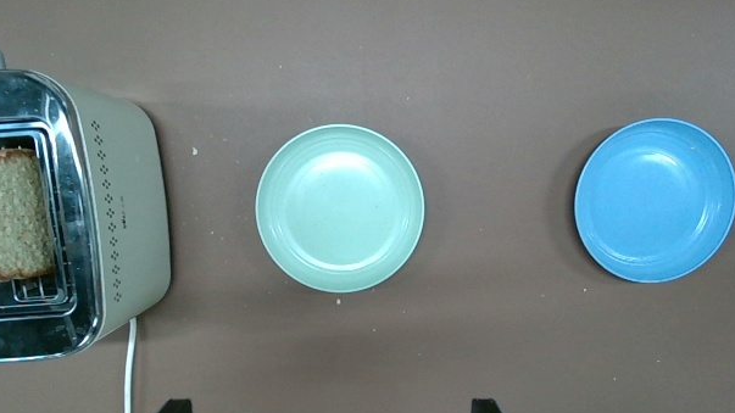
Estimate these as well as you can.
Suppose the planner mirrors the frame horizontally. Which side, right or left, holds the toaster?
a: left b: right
b: right
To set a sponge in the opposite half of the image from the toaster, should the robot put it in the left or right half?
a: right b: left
a: right
